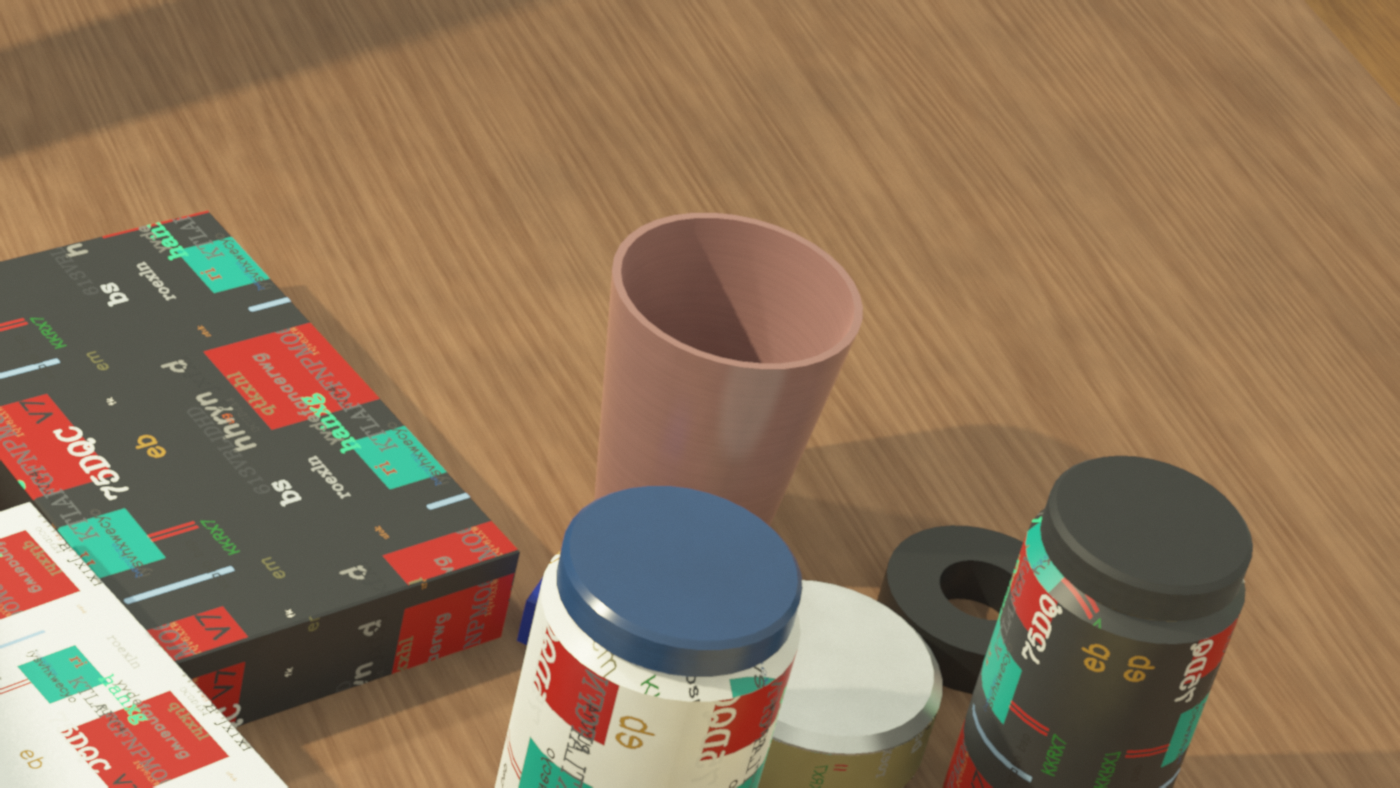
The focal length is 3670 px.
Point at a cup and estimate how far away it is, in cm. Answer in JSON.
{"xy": [706, 397], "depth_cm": 124.7}
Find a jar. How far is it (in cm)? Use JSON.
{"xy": [656, 648], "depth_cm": 109.2}
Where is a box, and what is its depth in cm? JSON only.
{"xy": [233, 472], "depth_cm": 124.6}
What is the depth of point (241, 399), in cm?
127.8
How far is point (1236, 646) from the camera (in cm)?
134.6
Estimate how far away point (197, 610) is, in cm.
118.9
